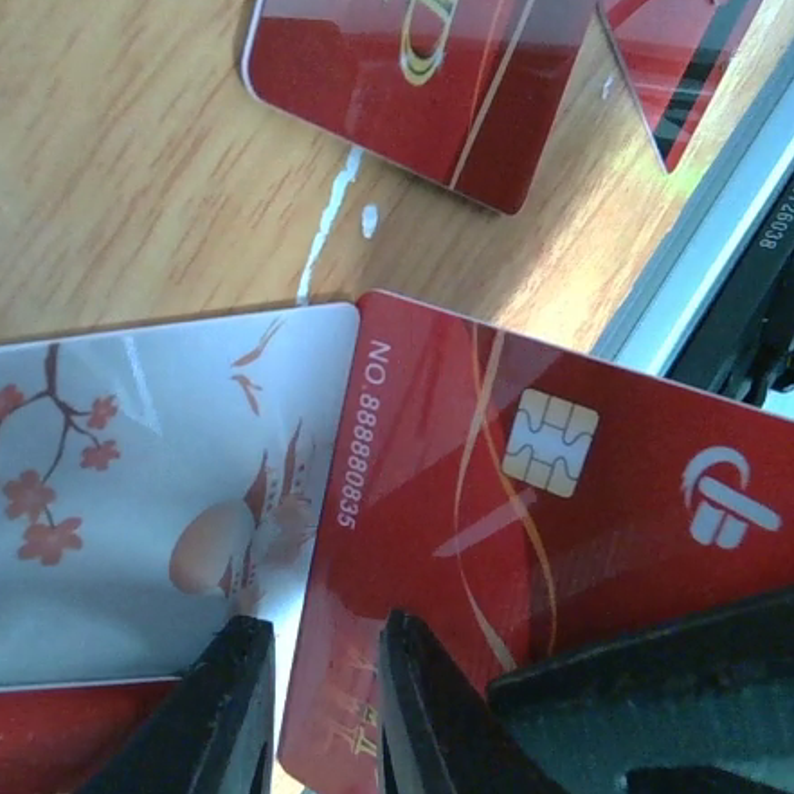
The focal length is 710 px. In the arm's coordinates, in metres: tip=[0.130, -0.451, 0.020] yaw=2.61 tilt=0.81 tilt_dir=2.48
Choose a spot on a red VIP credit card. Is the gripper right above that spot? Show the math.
Red VIP credit card: at (535, 497)
Where the gripper would land: (284, 620)
Offset right in the image ~ 0.017 m
Offset up in the image ~ 0.028 m
Image right, in the arm's axes = (cos(yaw), sin(yaw)) = (cos(2.61), sin(2.61)) = (-0.862, 0.507)
Image up, in the arm's axes = (-sin(yaw), cos(yaw)) = (-0.507, -0.862)
Move = offset right * image right + offset up * image up = 0.017 * (-0.862, 0.507) + 0.028 * (-0.507, -0.862) = (-0.029, -0.016) m
New position = tip + move = (0.130, -0.451) + (-0.029, -0.016) = (0.101, -0.467) m
Distance to move = sqrt((-0.029)**2 + (-0.016)**2) = 0.033 m
Lined up (within 0.02 m)? 0.033 >= 0.02, so no
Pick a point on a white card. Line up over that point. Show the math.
White card: at (71, 503)
Where the gripper would land: (284, 620)
Offset right in the image ~ -0.025 m
Offset up in the image ~ 0.036 m
Image right, in the arm's axes = (cos(yaw), sin(yaw)) = (cos(2.61), sin(2.61)) = (-0.862, 0.507)
Image up, in the arm's axes = (-sin(yaw), cos(yaw)) = (-0.507, -0.862)
Move = offset right * image right + offset up * image up = -0.025 * (-0.862, 0.507) + 0.036 * (-0.507, -0.862) = (0.003, -0.044) m
New position = tip + move = (0.130, -0.451) + (0.003, -0.044) = (0.133, -0.495) m
Distance to move = sqrt(0.003**2 + (-0.044)**2) = 0.044 m
Lined up before moving (within 0.02 m)? 0.044 >= 0.02, so no
